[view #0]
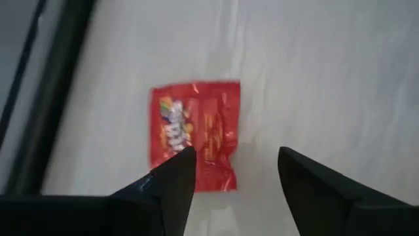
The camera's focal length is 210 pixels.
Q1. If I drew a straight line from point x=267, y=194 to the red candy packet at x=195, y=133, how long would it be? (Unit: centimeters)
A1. 6.8

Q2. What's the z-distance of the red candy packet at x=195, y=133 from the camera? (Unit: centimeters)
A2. 16.1

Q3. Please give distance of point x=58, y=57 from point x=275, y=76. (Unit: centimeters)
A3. 19.2

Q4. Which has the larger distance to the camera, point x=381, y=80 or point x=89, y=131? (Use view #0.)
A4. point x=89, y=131

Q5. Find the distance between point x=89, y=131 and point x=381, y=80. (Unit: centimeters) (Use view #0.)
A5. 23.7

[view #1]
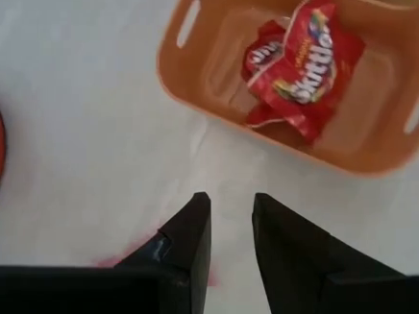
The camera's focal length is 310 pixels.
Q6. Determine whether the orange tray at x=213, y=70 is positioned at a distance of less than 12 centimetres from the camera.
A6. No.

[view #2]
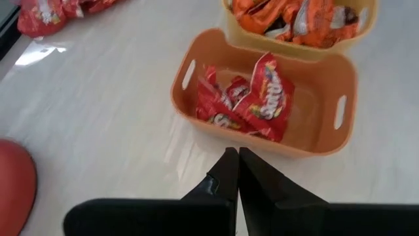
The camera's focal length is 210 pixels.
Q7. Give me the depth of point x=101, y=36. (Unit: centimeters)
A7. 30.3

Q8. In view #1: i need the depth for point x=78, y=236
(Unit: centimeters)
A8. 26.5

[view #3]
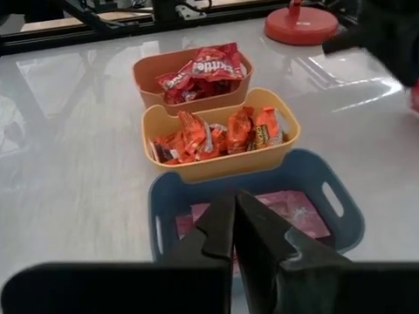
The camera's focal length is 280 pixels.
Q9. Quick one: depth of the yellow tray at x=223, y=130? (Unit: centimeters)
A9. 31.3

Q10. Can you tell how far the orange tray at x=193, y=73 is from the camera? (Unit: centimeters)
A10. 35.4

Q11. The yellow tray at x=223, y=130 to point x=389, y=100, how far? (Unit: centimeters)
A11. 27.1

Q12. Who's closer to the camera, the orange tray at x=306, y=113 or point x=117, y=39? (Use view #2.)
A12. orange tray at x=306, y=113

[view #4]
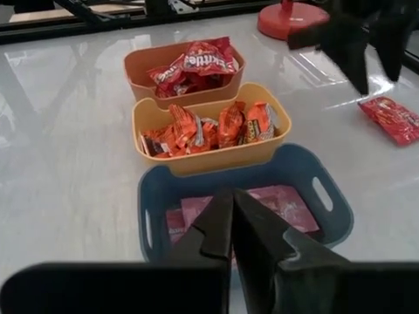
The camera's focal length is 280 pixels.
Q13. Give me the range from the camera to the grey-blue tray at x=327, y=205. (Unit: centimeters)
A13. 24.6

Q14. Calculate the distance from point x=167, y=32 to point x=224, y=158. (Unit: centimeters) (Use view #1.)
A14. 10.0

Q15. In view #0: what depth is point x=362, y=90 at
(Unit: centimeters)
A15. 15.5

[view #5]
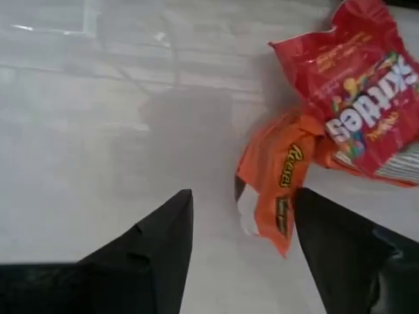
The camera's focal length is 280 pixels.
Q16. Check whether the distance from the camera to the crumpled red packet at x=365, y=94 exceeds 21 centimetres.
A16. No.

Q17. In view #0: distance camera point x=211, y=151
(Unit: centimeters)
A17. 15.9

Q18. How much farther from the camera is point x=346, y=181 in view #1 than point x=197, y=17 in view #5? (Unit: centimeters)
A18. 8.4

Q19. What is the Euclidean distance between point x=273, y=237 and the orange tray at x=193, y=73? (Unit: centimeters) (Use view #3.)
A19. 31.2

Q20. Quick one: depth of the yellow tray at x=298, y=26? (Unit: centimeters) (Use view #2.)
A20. 22.6

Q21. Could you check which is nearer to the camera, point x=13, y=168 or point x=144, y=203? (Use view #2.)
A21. point x=144, y=203

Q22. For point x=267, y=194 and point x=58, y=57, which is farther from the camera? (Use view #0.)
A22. point x=58, y=57

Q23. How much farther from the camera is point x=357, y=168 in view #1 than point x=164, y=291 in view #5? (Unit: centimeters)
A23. 10.8

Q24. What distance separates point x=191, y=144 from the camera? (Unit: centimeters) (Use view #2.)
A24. 23.6

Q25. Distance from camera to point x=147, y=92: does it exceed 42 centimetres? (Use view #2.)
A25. No.

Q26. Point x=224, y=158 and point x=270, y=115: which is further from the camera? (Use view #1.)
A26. point x=224, y=158

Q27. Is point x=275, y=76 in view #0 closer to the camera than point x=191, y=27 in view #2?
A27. Yes.

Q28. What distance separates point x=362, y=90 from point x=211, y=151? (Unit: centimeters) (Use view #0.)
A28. 12.1

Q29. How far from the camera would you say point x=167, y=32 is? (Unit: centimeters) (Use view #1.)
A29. 19.2

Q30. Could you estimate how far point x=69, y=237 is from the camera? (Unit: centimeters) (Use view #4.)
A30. 26.5

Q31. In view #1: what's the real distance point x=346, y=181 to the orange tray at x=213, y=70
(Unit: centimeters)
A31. 12.6

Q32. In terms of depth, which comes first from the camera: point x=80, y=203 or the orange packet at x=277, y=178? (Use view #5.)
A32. orange packet at x=277, y=178

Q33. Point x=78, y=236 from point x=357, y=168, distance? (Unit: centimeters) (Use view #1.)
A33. 22.5

